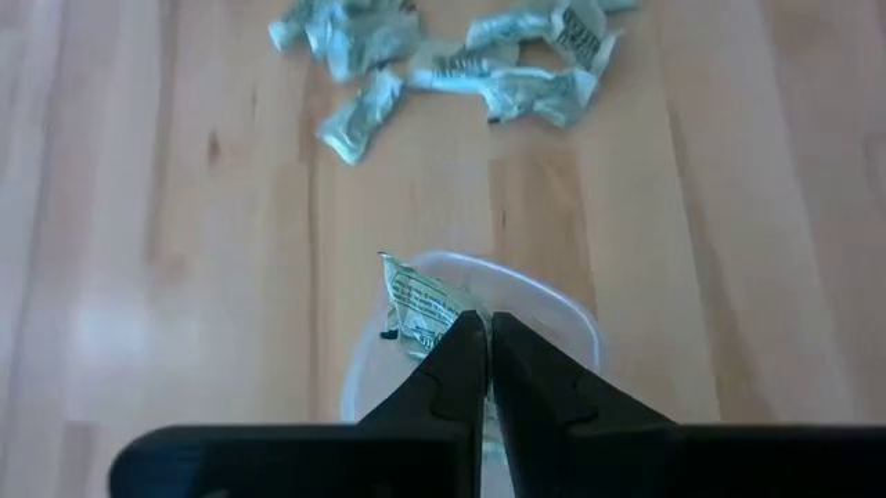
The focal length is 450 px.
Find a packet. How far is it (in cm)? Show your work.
Position in the image: (349, 126)
Edges: (334, 148), (400, 77)
Size in pixels = √((400 − 334)² + (148 − 77)²) = 97 px
Real size ≈ 5.3 cm
Distance = focal length × real size ÷ size in pixels = 450 × 5.3 ÷ 97 = 24.6 cm
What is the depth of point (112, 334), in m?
0.268
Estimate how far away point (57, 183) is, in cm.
30.5
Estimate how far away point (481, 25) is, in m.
0.231
